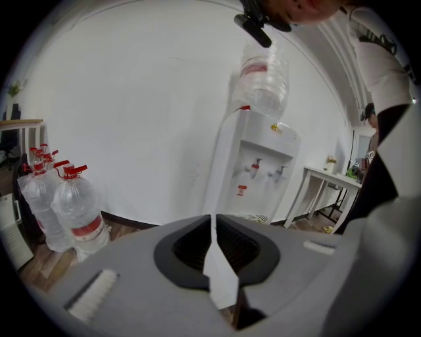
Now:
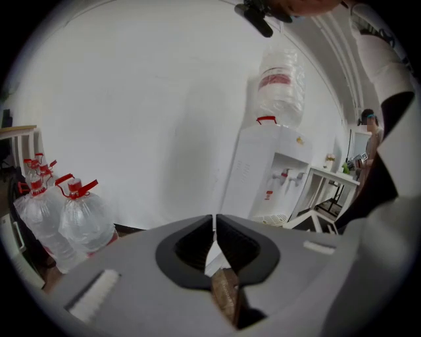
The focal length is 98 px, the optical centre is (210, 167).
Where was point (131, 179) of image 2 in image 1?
[118, 169]
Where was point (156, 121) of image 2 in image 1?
[140, 117]
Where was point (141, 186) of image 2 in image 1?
[126, 177]
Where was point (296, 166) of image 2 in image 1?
[276, 159]
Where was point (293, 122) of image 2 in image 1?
[272, 110]
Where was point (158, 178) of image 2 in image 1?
[140, 169]
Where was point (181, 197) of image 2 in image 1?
[162, 189]
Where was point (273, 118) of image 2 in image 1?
[249, 107]
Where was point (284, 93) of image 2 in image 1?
[261, 81]
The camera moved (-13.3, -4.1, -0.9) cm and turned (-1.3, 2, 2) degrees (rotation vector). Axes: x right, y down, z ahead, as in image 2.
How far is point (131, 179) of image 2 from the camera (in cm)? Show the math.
Match in image 1: (118, 169)
Lens distortion: too large to triangulate
Depth by eye ≈ 44.4 cm
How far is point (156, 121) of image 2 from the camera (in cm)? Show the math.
Match in image 1: (140, 117)
Lens distortion: too large to triangulate
Depth by eye ≈ 41.0 cm
